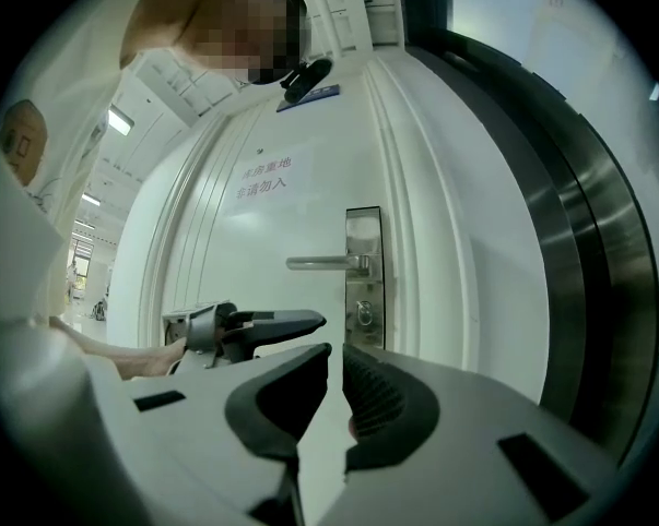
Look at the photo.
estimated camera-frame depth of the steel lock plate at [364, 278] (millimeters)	278
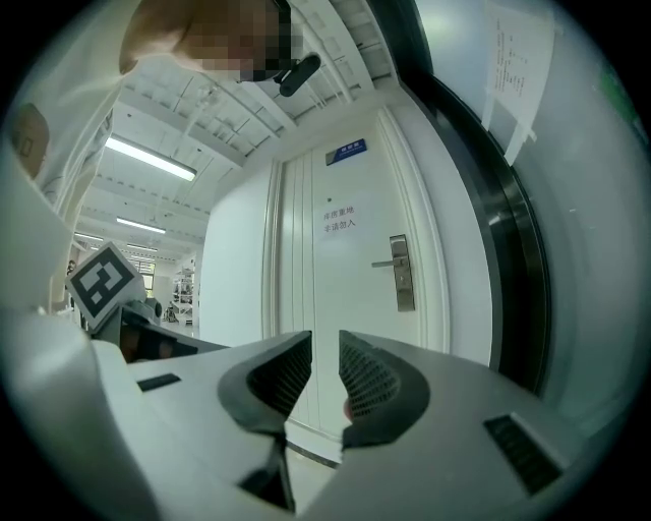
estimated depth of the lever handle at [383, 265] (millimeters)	630
